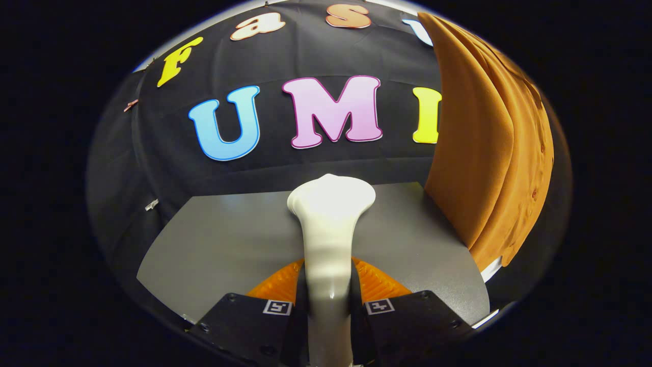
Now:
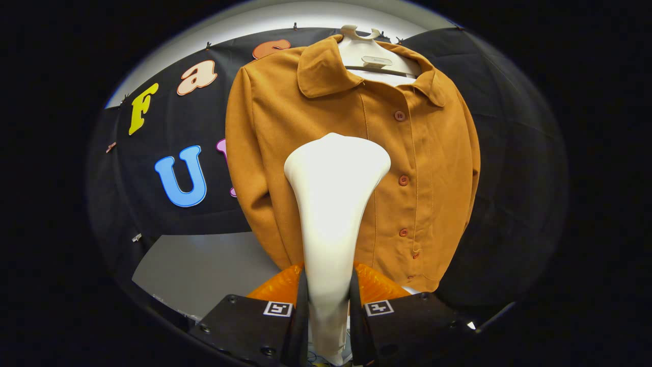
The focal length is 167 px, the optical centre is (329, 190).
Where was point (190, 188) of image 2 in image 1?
[236, 137]
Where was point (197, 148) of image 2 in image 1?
[255, 88]
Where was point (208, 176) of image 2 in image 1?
[265, 121]
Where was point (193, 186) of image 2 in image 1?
[241, 134]
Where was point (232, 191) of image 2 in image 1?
[295, 141]
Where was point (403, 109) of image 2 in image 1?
out of view
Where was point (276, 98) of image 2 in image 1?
out of view
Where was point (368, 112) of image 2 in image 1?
out of view
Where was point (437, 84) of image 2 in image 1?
out of view
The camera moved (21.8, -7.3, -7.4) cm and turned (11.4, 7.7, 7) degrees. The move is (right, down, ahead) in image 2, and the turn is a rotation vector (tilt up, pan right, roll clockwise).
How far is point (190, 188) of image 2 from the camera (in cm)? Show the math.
Same point in image 1: (236, 137)
Lens distortion: too large to triangulate
Depth by eye ≈ 59.9 cm
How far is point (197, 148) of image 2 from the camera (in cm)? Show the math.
Same point in image 1: (255, 88)
Lens distortion: too large to triangulate
Depth by eye ≈ 56.1 cm
